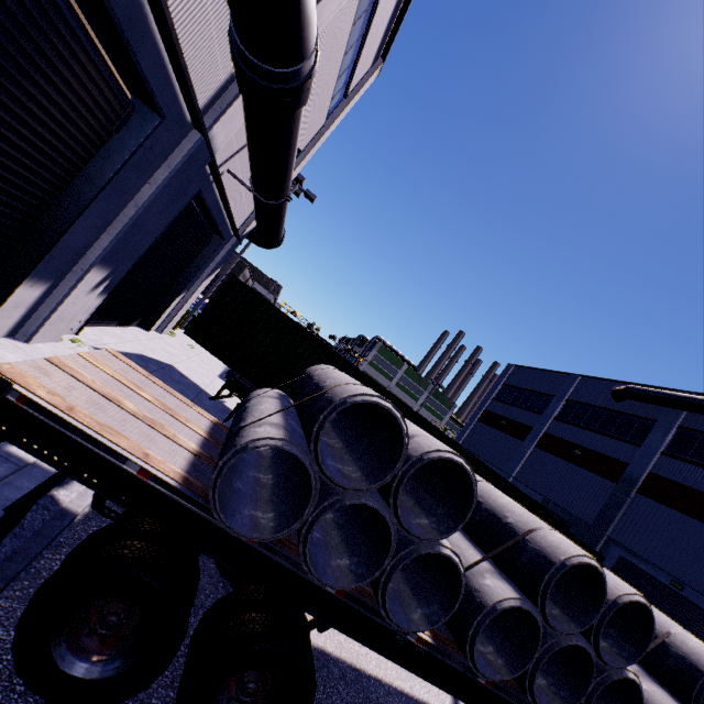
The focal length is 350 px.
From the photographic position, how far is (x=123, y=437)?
2859mm

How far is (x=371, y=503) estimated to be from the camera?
302 cm

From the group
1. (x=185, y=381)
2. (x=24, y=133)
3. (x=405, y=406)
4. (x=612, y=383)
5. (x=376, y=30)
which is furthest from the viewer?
(x=612, y=383)

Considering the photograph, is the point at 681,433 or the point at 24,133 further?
the point at 681,433

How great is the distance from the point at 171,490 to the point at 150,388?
182 centimetres

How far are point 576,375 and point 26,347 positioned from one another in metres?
33.3

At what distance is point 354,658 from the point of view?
5.06 m

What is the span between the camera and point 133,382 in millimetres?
4020

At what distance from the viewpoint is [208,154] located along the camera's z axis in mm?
7211

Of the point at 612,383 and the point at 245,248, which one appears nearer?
the point at 245,248

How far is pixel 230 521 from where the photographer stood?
2.79 metres

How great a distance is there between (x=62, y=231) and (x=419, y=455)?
6.06 metres

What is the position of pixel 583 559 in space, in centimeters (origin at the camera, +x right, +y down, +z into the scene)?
(239, 214, 364)

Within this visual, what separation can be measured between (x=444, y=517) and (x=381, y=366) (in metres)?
75.4

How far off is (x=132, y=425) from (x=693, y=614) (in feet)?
79.4

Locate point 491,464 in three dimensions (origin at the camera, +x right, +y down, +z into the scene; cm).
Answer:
(1209, 980, 3059)

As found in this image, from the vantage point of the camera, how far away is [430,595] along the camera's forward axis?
3561mm

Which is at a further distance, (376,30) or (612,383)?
(612,383)

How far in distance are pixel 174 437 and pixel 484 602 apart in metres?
3.48

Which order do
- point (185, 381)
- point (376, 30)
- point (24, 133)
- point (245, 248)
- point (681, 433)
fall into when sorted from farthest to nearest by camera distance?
point (681, 433) → point (245, 248) → point (376, 30) → point (185, 381) → point (24, 133)

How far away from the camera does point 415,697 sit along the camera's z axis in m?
5.17

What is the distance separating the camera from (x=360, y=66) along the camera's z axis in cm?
1343

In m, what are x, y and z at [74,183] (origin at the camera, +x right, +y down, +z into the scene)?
(-4.17, -2.54, 5.29)
